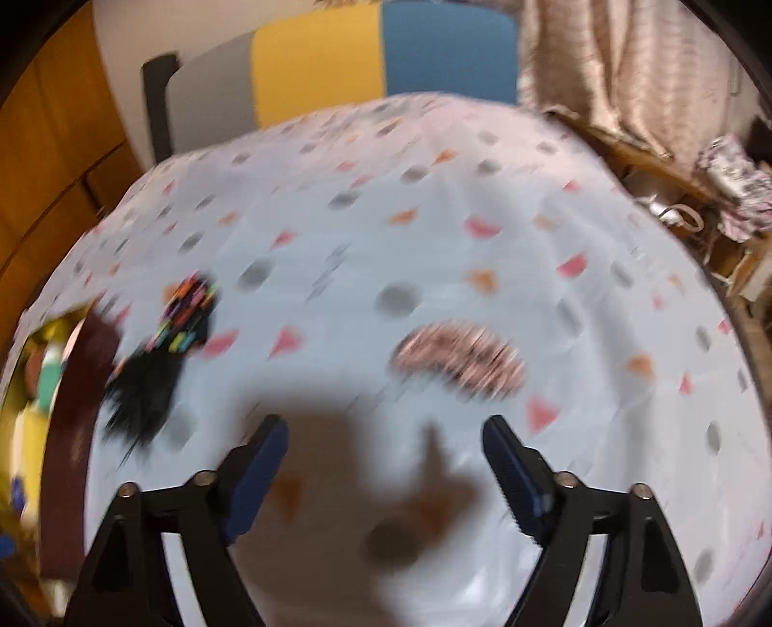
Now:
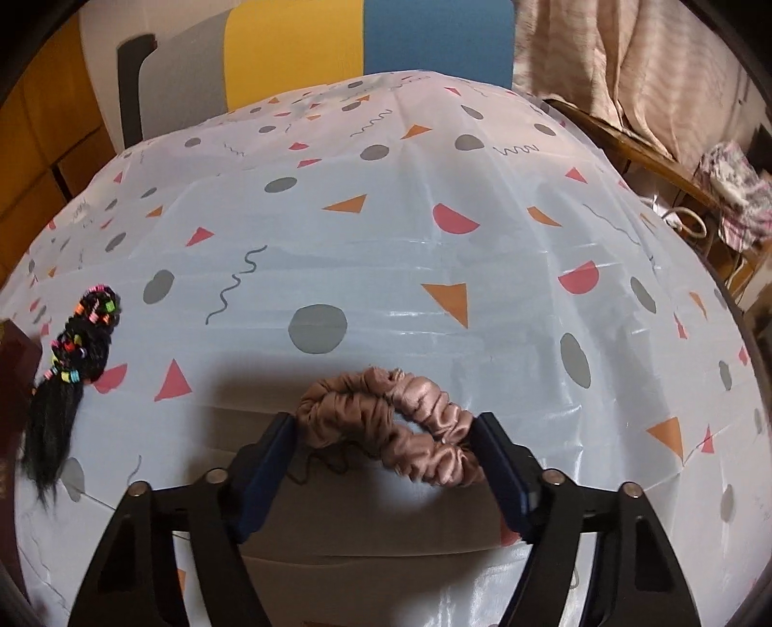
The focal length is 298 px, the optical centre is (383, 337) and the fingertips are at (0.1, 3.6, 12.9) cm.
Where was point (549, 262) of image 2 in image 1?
[550, 254]
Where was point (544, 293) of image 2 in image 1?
[546, 276]
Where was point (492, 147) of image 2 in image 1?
[507, 167]
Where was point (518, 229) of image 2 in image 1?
[527, 232]
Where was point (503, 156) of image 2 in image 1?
[515, 174]
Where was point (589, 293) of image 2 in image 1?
[580, 275]
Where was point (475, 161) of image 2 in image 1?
[494, 181]
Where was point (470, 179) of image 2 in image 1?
[491, 195]
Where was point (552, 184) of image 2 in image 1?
[553, 195]
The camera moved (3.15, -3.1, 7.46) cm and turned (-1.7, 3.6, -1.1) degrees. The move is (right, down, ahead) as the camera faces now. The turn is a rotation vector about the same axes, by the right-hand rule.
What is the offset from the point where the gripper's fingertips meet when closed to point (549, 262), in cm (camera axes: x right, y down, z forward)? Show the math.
Same point in image 1: (550, 254)
Lens distortion: too large to triangulate
Depth ≈ 16.4 cm
Right of the camera ≈ 10.5 cm
Down from the camera ≈ -4.8 cm
Offset = (right, down, depth) − fingertips = (10.5, -4.8, 16.4) − (0.1, 3.6, 12.9) = (10.4, -8.4, 3.5) cm
Is that point where the fingertips would close? no
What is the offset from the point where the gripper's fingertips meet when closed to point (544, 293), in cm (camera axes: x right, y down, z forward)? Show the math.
Same point in image 1: (546, 276)
Lens distortion: too large to triangulate
Depth ≈ 15.5 cm
Right of the camera ≈ 9.4 cm
Down from the camera ≈ -2.5 cm
Offset = (right, down, depth) − fingertips = (9.4, -2.5, 15.5) − (0.1, 3.6, 12.9) = (9.3, -6.1, 2.6) cm
Is that point where the fingertips would close? no
